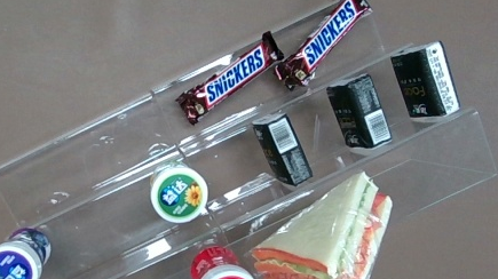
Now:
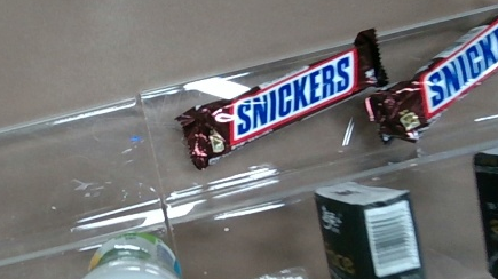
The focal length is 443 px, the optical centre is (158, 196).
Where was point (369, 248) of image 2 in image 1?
[274, 142]
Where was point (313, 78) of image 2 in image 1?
[242, 64]
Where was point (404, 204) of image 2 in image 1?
[284, 118]
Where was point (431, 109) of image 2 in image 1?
[309, 66]
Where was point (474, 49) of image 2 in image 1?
[325, 30]
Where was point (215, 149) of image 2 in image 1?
[199, 112]
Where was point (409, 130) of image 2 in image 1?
[301, 80]
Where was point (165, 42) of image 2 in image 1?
[159, 58]
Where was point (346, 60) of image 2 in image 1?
[258, 50]
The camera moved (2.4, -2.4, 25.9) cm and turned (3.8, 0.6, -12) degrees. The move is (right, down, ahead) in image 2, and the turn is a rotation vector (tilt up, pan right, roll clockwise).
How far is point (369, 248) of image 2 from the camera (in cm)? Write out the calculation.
In image 1: (274, 142)
Lens distortion: small
With the camera's turn undone = (274, 142) rotated by (-3.8, -0.6, 12) degrees = (274, 196)
Parallax in x = 274 - 369 = -95 px
Pixels from centre = 274 - 158 = 116 px
Depth = (focal length · move right - pixels from centre · move ahead) / parallax = (443 · 2.4 - 116 · 25.9) / (-95) = (1063.2 - 3004.4) / (-95) = -1941.2 / (-95) = 20.4 cm
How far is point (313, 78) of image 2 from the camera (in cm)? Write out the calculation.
In image 1: (242, 64)
Lens distortion: small
With the camera's turn undone = (242, 64) rotated by (-3.8, -0.6, 12) degrees = (258, 115)
Parallax in x = 258 - 313 = -55 px
Pixels from centre = 258 - 158 = 100 px
Depth = (focal length · move right - pixels from centre · move ahead) / parallax = (443 · 2.4 - 100 · 25.9) / (-55) = (1063.2 - 2590) / (-55) = -1526.8 / (-55) = 27.8 cm
